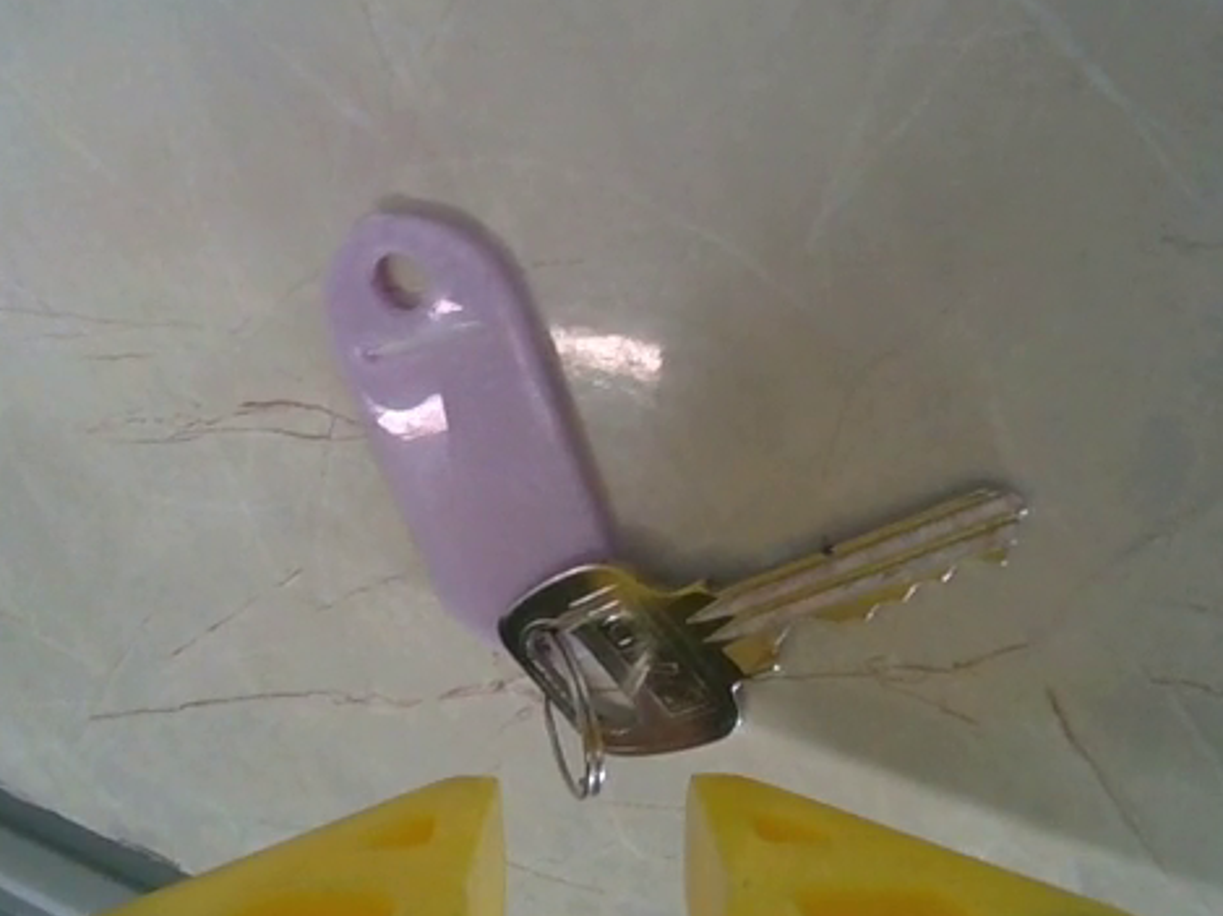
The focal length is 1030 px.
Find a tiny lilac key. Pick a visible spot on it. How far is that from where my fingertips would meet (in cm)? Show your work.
Where the fingertips would meet: at (591, 828), depth ~ 9.3 cm
Tiny lilac key: at (444, 348), depth ~ 9.6 cm
Ahead = object depth - fingertip depth = 9.6 - 9.3 = 0.3 cm
Right of the fingertips ~ -1.4 cm
Down from the fingertips ~ -4.4 cm
Total distance = sqrt(ahead**2 + right**2 + down**2) = sqrt(0.3**2 + (-1.4)**2 + (-4.4)**2) = 4.6 cm
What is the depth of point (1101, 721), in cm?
8.5
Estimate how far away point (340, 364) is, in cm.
10.3
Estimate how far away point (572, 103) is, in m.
0.08
